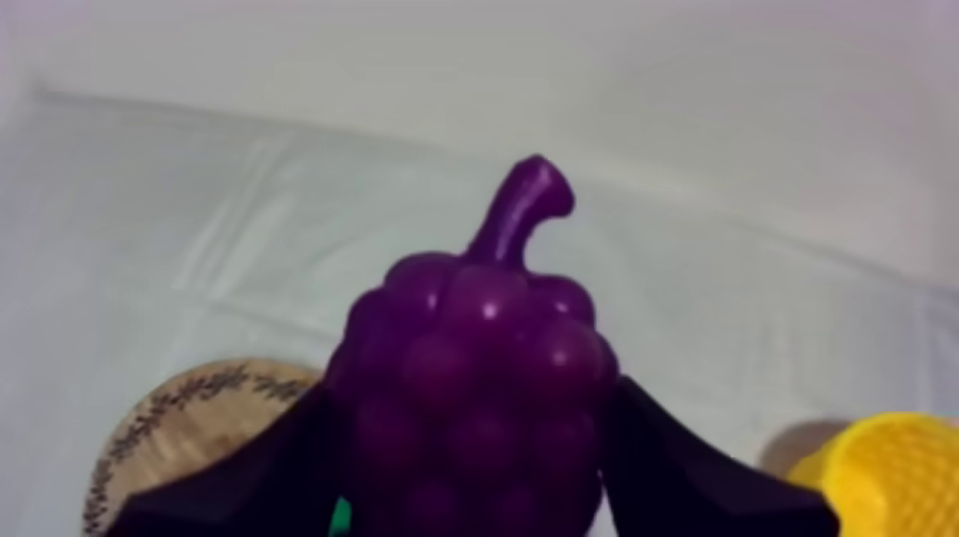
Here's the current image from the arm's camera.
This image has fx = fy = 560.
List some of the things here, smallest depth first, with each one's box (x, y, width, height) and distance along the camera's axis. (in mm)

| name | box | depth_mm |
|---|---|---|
| yellow plastic toy | [789, 413, 170, 124] | 375 |
| round wooden plate | [83, 358, 237, 179] | 402 |

